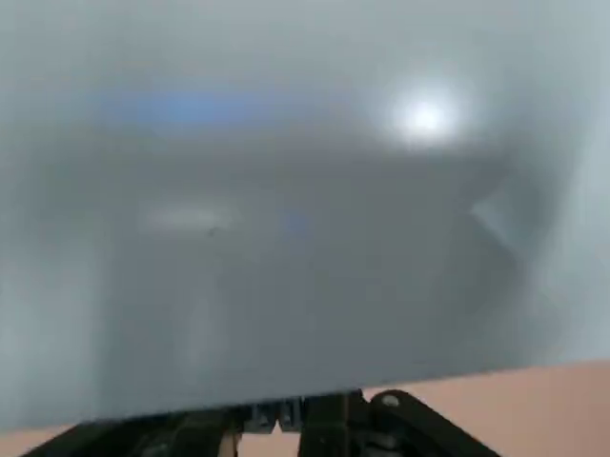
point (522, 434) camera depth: 406 mm
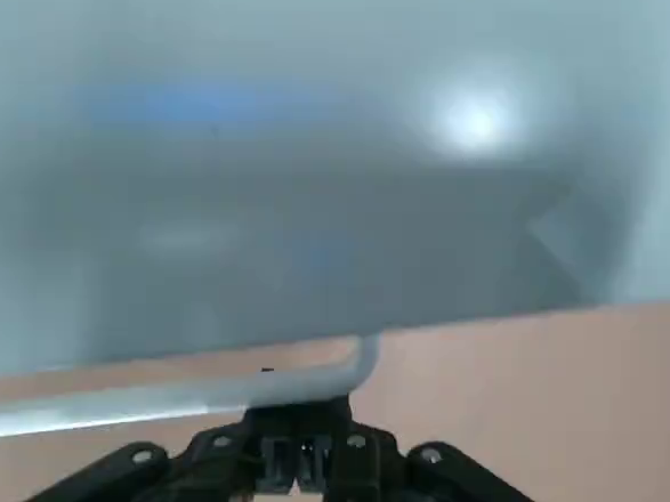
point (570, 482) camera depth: 402 mm
